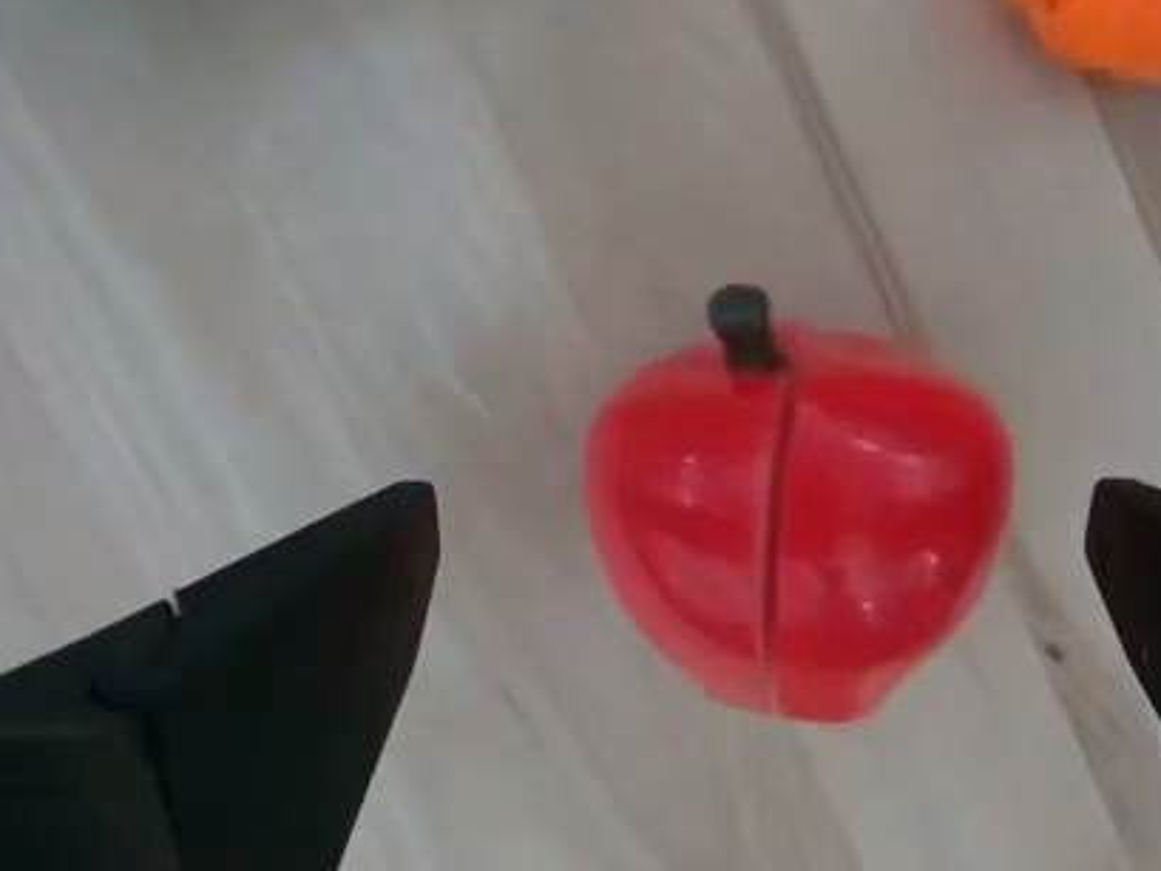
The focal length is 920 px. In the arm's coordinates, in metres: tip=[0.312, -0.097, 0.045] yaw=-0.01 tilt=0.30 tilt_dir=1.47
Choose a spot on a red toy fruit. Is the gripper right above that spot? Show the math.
Red toy fruit: pixel (799, 461)
Where the gripper would land: (771, 525)
Gap right in the image ≈ 0.004 m
Gap up in the image ≈ 0.007 m
Image right, in the arm's axes = (cos(yaw), sin(yaw)) = (cos(-0.01), sin(-0.01)) = (1.000, -0.010)
Image up, in the arm's axes = (-sin(yaw), cos(yaw)) = (0.010, 1.000)
Move = gap right * image right + gap up * image up = 0.004 * (1.000, -0.010) + 0.007 * (0.010, 1.000) = (0.004, 0.007) m
Goal = tip + move = (0.312, -0.097) + (0.004, 0.007) = (0.316, -0.090) m
Distance to move = sqrt(0.004^2 + 0.007^2) = 0.008 m
Lined up (within 0.02 m)? 0.008 < 0.02, so yes
